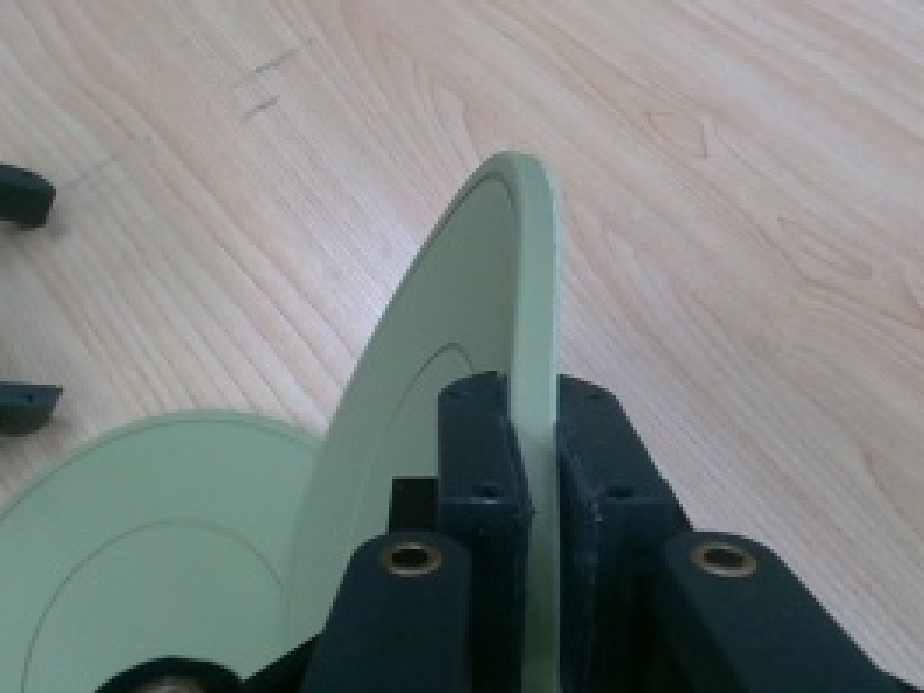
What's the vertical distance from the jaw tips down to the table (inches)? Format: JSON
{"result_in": 5.0}
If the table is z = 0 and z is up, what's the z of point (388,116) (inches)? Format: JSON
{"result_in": 0.0}
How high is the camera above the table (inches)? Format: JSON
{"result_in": 9.2}
